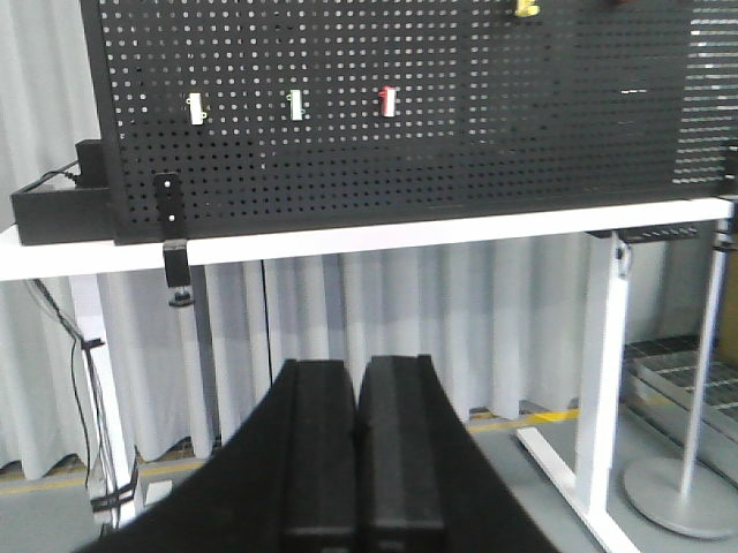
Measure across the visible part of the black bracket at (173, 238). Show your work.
True span ≈ 18.3 cm
Edges: (166, 173), (182, 307)
Span in the image = √((182 - 166)² + (307 - 173)²) = 135 px
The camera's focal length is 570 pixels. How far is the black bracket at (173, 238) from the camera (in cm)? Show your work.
Distance from the camera = focal length × true span / span in the image = 570 × 18.3 / 135 = 77.3 cm
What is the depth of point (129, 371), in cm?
151.8
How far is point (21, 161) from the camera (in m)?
1.390
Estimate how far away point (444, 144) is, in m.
0.820
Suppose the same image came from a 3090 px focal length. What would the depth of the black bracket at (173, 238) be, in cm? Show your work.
Distance from the camera = focal length × true span / span in the image = 3090 × 18.3 / 135 = 418.9 cm
